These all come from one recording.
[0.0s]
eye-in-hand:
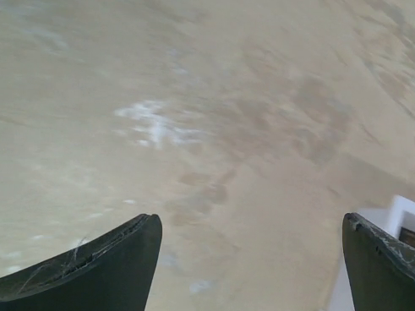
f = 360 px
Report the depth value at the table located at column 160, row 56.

35.1 centimeters.

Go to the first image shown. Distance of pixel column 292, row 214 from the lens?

35.3 centimeters.

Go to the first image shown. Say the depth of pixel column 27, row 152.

32.1 centimeters.

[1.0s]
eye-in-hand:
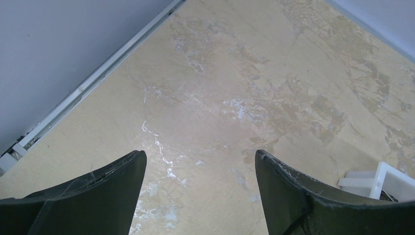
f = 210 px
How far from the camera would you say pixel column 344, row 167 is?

37.6 centimeters.

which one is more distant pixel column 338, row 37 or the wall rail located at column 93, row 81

Pixel column 338, row 37.

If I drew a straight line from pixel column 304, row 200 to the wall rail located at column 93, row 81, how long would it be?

39.2 centimeters.

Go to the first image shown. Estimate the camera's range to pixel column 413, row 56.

40.5 centimeters.

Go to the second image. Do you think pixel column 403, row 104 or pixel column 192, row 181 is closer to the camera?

Pixel column 192, row 181.

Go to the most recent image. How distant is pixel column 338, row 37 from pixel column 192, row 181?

43.2 centimeters.

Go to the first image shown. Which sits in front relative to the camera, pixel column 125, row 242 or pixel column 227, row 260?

Pixel column 125, row 242.

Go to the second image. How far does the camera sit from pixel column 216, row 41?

41.1 centimeters.

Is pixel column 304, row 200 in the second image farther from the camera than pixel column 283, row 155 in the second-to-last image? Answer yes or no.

No.

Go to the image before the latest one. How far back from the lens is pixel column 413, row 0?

41.6 centimeters.

